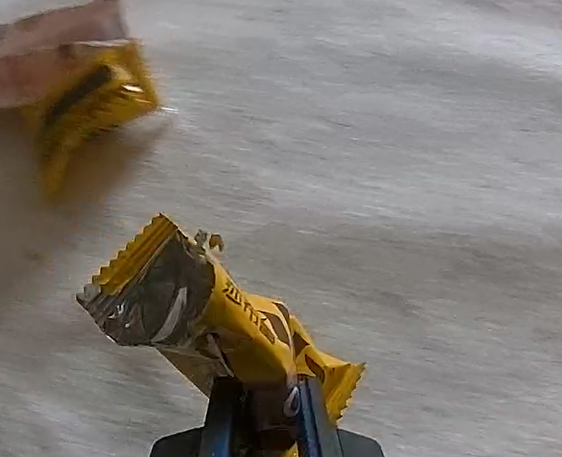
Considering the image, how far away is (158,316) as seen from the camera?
10.0 centimetres

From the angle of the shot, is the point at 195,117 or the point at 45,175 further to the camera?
the point at 195,117

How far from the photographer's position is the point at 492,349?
0.16 m

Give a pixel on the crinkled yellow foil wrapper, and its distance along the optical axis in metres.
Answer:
[211, 329], 0.099 metres

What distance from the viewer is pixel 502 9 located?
0.27 m

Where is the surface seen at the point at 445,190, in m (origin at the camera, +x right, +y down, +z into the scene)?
(0.064, -0.015, 0.196)

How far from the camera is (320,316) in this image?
170mm

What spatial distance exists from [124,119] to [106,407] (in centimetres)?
11.0

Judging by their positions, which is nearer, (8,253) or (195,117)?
(8,253)

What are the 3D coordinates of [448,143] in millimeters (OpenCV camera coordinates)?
(70, -36, 209)

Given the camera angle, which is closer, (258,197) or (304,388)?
(304,388)

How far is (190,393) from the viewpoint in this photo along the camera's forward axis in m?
0.16

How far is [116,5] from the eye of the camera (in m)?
0.23

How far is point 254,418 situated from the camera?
107 mm

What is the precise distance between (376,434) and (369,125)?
0.416 feet

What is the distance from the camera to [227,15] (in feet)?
0.89

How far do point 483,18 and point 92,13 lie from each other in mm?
208

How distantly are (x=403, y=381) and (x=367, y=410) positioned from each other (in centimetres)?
1.5
